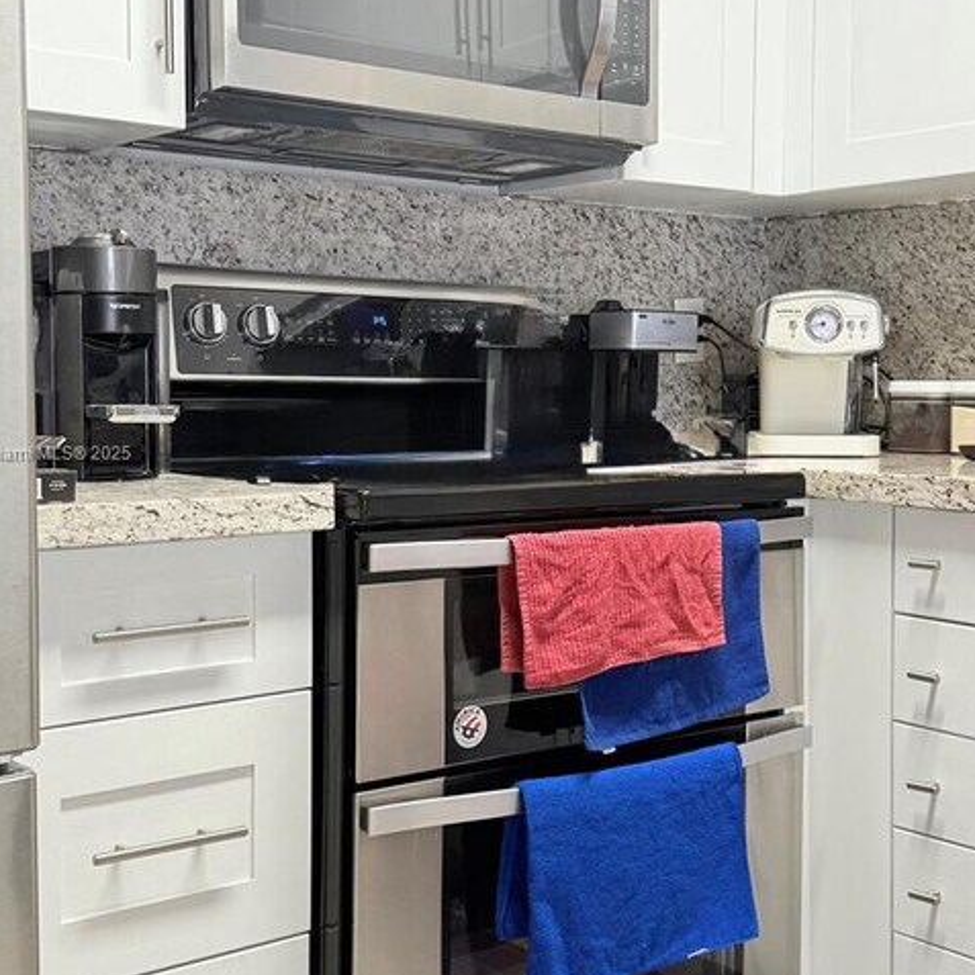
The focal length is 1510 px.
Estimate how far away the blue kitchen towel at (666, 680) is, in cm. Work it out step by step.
Opposite edges: (761, 545), (585, 747)
Actual size ≈ 36.1 cm
Size in pixels = sqrt((761 - 585)^2 + (747 - 545)^2) = 268 px
Distance = focal length * actual size / size in pixels = 1510 * 36.1 / 268 = 203.4 cm
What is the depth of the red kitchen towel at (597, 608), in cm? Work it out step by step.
Opposite edges: (499, 606), (723, 606)
Actual size ≈ 28.2 cm
Size in pixels = 723 - 499 = 224 px
Distance = focal length * actual size / size in pixels = 1510 * 28.2 / 224 = 190.1 cm
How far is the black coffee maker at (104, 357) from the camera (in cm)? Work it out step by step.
Opposite edges: (101, 233), (107, 481)
Actual size ≈ 30.5 cm
Size in pixels = sqrt((107 - 101)^2 + (481 - 233)^2) = 248 px
Distance = focal length * actual size / size in pixels = 1510 * 30.5 / 248 = 185.7 cm
